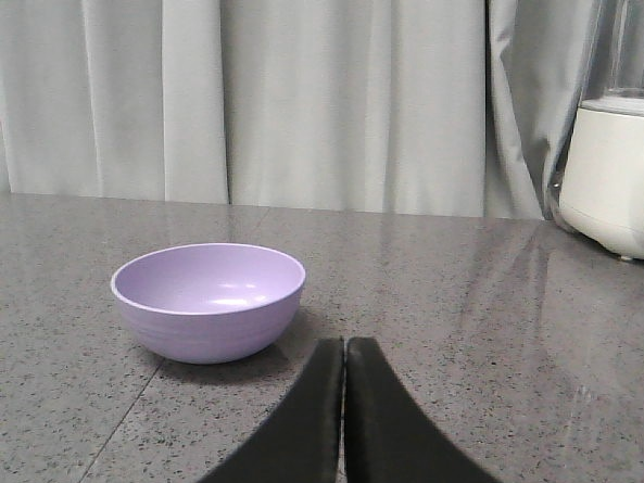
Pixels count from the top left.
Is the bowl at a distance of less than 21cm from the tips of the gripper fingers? No.
